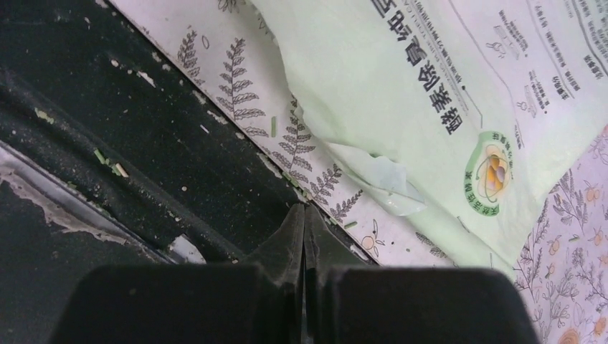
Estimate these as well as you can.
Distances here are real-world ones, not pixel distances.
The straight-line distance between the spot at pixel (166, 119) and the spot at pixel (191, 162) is 2.0 centimeters.
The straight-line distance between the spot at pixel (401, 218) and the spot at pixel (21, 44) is 18.4 centimeters.
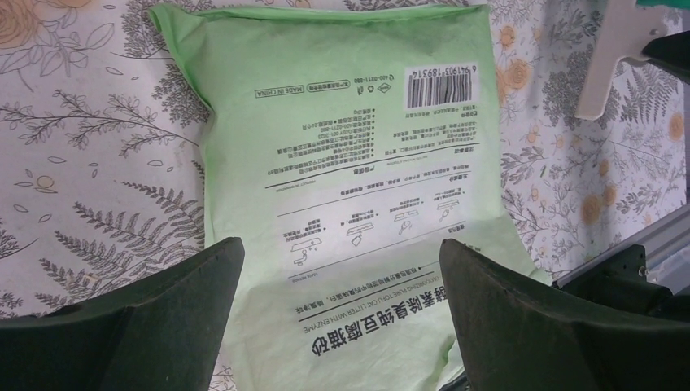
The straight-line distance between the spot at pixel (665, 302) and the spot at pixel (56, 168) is 53.9 centimeters.
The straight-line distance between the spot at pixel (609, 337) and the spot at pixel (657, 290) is 44.7 centimeters.
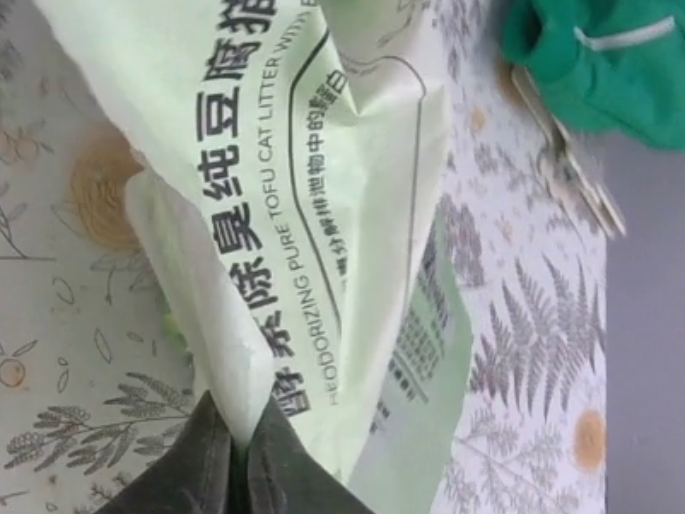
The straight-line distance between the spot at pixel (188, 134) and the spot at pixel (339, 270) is 4.4 centimeters.
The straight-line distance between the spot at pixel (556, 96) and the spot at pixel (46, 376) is 31.6 centimeters.
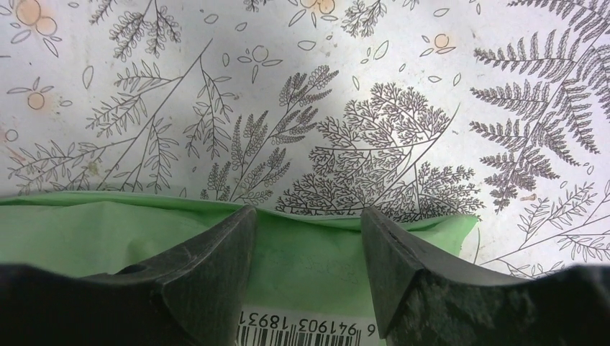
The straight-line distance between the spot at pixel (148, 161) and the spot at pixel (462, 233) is 17.4 centimeters.
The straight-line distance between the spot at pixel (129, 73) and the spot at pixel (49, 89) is 4.1 centimeters.
